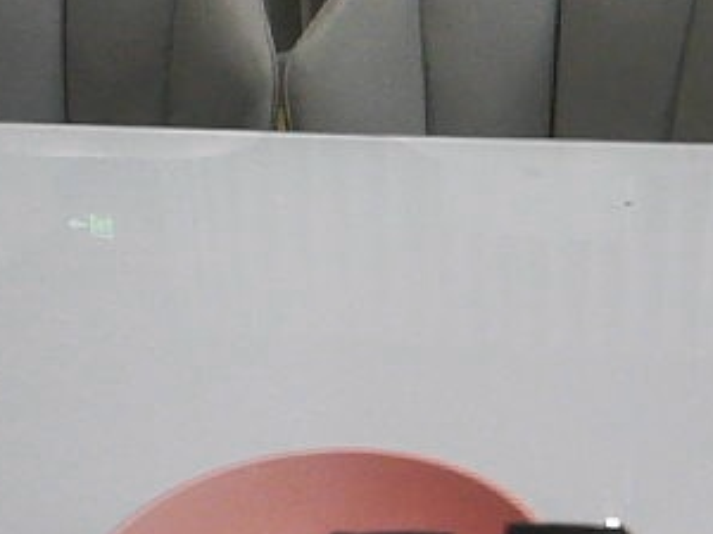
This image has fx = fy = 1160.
Operator: How distant is pixel (374, 478) from pixel (229, 100), in inches? Just the number.
Robot: 30.2
Operator: Camera distance of pixel (628, 8), in inches? Just the number.
Robot: 43.7
Operator: Between pixel (98, 51) and pixel (374, 478), which is further from where the shot was taken?
Robot: pixel (98, 51)
Operator: What's the range from the camera to pixel (229, 100), in inches? Just the number.
Robot: 44.0
Operator: Given pixel (319, 98) and pixel (545, 274), return the one farther from the camera.
Robot: pixel (319, 98)
Operator: Range to pixel (131, 421), in inches? Just the number.
Robot: 20.7
